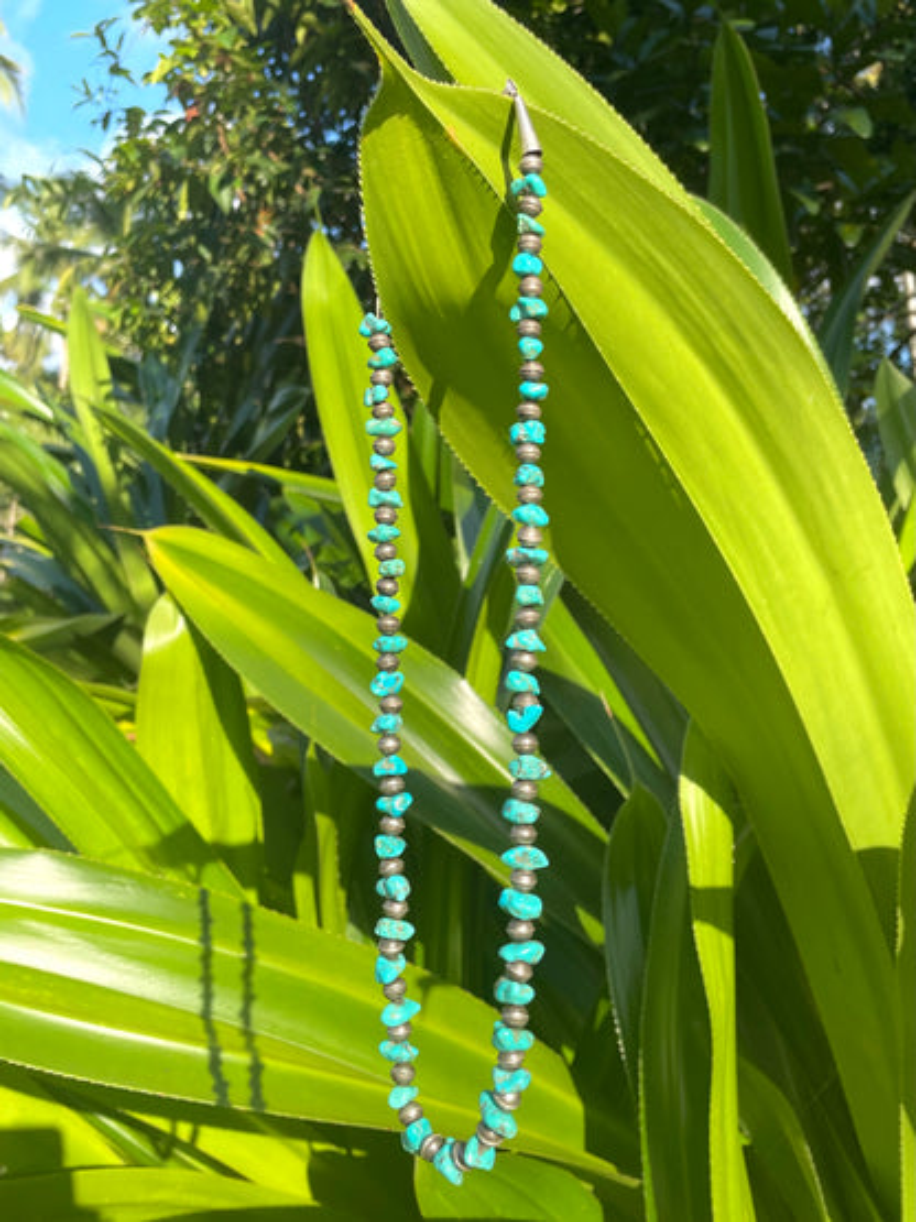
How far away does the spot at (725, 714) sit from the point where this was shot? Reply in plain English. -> 37.1cm.
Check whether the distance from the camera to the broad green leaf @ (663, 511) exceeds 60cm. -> no
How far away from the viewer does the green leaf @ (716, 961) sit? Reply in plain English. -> It's 38.0cm away.
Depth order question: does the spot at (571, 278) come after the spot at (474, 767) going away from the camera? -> no
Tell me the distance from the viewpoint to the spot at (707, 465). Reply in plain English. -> The spot at (707, 465) sits about 34.1cm away.
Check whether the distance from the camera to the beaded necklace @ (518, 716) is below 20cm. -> no
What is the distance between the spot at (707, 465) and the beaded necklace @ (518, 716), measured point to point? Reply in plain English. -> Estimated: 7.1cm.
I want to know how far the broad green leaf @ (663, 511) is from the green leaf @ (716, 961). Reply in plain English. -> They're about 11.4cm apart.
